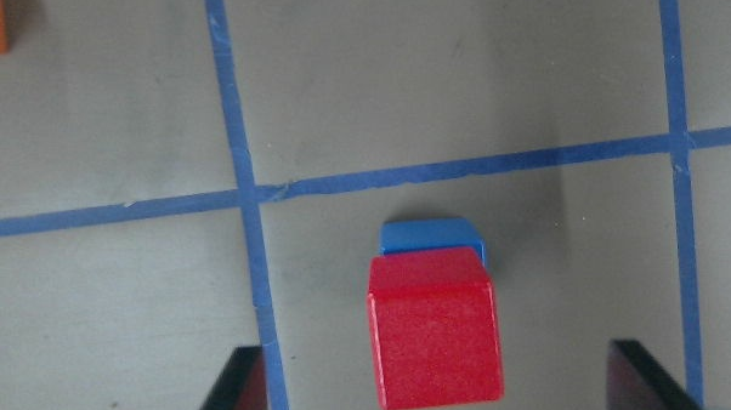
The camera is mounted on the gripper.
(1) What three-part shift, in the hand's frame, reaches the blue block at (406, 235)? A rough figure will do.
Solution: Left: 0 inches, up: 0 inches, forward: 5 inches.
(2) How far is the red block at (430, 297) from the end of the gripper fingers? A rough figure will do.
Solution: 2 inches.
